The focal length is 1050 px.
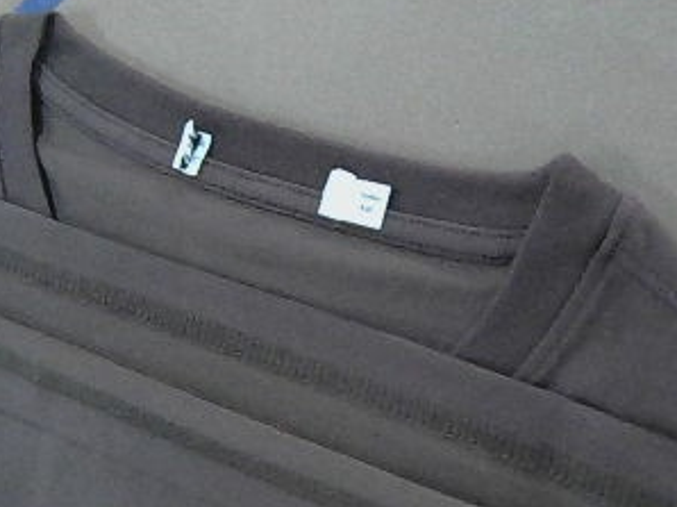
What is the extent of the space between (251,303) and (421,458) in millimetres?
66

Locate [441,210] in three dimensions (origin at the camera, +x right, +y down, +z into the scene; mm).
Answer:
(28, -11, 280)

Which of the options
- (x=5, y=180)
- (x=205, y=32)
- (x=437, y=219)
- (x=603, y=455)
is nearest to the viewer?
(x=603, y=455)

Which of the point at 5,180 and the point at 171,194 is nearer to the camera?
the point at 171,194

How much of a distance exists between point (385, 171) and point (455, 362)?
56 millimetres

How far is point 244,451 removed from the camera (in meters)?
0.298

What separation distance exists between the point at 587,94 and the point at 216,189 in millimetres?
109

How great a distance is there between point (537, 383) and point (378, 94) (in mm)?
90

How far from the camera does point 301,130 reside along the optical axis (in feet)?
0.982

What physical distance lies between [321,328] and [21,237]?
10.6 centimetres

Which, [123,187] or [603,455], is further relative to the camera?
[123,187]

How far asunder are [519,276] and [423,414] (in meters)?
0.044

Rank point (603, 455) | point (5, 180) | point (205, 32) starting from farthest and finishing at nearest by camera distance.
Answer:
point (5, 180)
point (205, 32)
point (603, 455)

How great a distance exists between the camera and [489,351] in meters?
0.271

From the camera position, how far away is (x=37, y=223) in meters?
0.331

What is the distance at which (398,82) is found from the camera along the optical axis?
28.7 cm

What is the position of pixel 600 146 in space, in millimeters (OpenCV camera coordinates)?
(66, -27, 263)

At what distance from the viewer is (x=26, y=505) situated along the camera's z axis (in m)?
0.331

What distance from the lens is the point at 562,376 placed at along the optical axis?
0.865 feet

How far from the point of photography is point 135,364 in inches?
12.38

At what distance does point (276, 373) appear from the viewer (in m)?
0.295

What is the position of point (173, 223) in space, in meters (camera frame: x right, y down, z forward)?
(-0.048, -0.008, 0.313)

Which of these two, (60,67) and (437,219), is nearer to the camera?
(437,219)
